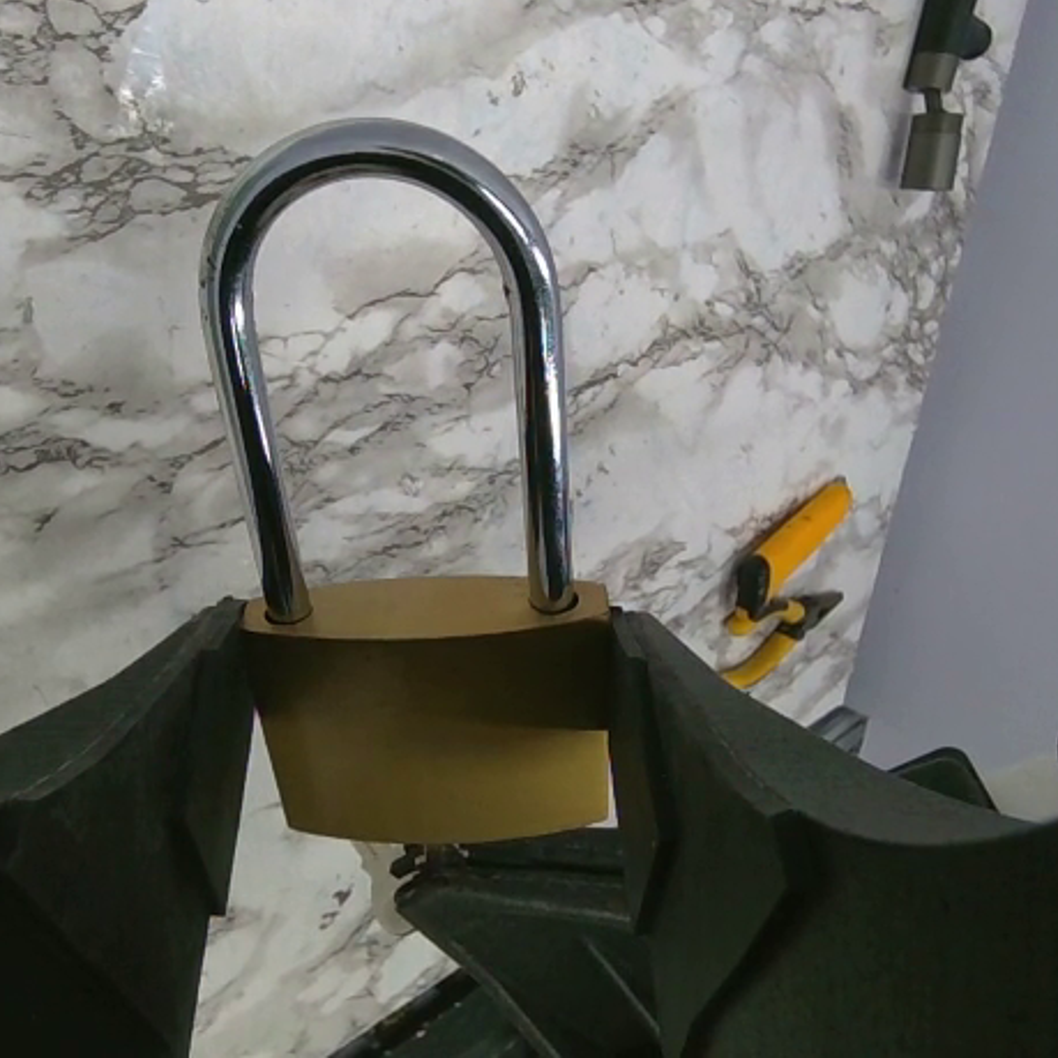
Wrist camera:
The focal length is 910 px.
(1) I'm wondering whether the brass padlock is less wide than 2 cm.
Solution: No.
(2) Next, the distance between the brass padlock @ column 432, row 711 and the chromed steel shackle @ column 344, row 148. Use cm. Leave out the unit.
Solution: 8.2
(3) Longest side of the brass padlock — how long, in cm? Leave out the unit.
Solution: 11.1
